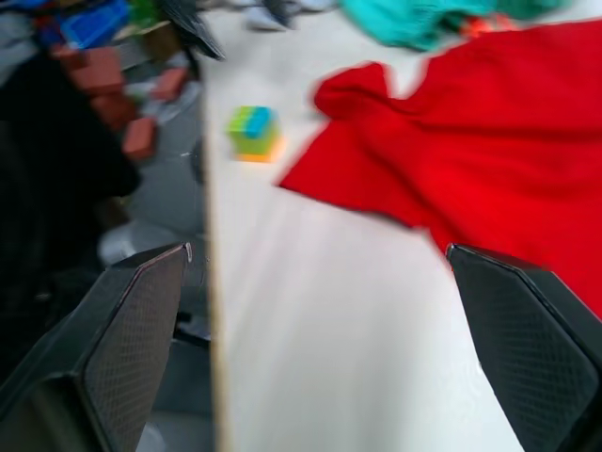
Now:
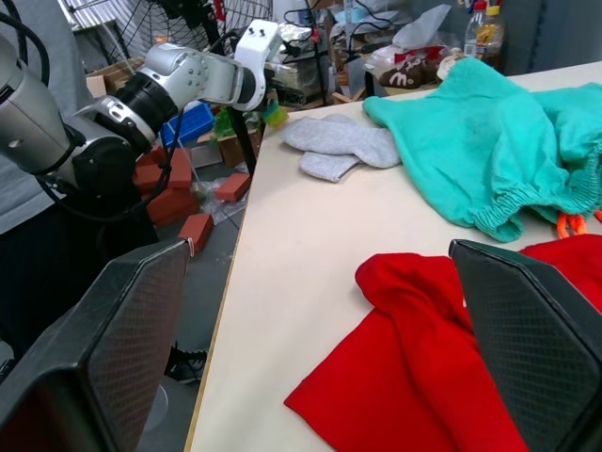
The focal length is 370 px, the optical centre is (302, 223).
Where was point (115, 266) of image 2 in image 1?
on the gripper
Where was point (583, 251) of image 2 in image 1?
[482, 43]
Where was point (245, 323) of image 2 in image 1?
[234, 143]
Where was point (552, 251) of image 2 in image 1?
[461, 48]
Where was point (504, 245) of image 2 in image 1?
[426, 52]
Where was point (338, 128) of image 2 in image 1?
out of view
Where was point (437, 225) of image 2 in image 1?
[374, 47]
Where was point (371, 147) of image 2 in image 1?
out of view
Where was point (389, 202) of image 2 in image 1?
[332, 38]
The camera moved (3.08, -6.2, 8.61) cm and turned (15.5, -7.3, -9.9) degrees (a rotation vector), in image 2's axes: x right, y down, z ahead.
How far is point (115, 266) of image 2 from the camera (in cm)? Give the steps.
Same point in image 1: it moves with the camera, so can't triangulate
Estimated depth ≈ 7.2 cm
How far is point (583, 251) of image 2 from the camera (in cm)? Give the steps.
Same point in image 1: (482, 43)
Lens distortion: small
Without the rotation = (482, 43) rotated by (-15.5, 7.3, 9.9) degrees = (547, 182)
Parallax in y = 182 - 251 = -69 px
Pixels from centre = 182 - 223 = -41 px
Depth = (focal length × move down - pixels from centre × move ahead) / parallax = (370 × (-6.2) - (-41) × 8.61) / (-69) = (-2294 - (-353.01)) / (-69) = -1940.99 / (-69) = 28.1 cm
